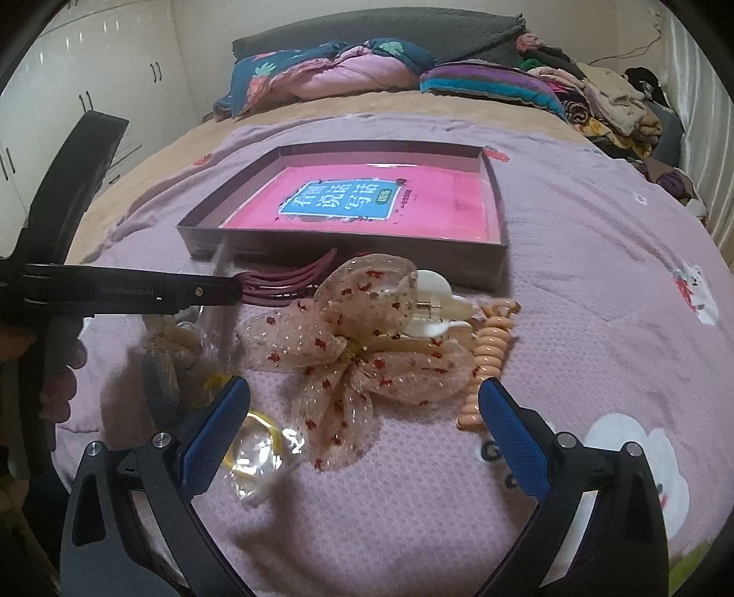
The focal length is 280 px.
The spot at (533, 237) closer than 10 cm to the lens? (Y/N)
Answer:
N
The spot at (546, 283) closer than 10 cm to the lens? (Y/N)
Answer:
N
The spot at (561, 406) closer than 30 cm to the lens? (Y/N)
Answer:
Y
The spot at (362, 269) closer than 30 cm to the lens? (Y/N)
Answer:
Y
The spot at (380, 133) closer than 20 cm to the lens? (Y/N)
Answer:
N
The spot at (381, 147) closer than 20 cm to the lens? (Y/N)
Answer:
N
